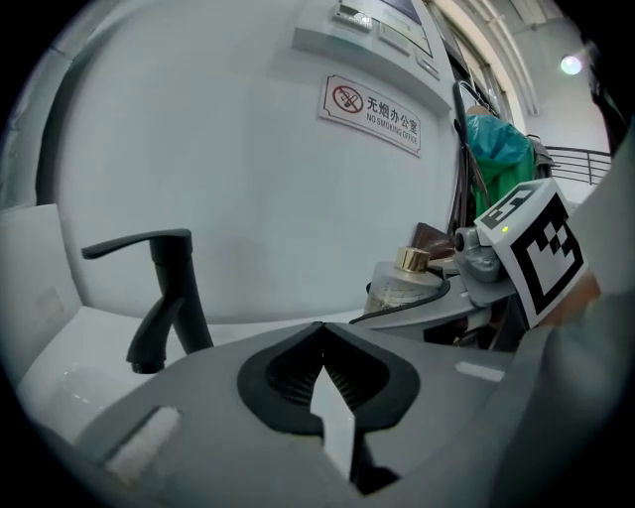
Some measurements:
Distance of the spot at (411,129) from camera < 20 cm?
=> no
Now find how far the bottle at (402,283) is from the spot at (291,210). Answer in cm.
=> 18.7
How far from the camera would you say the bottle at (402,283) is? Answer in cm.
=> 10.7
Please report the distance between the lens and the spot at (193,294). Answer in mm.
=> 126
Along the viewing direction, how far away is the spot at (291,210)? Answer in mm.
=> 229
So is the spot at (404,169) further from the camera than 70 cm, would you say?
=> no
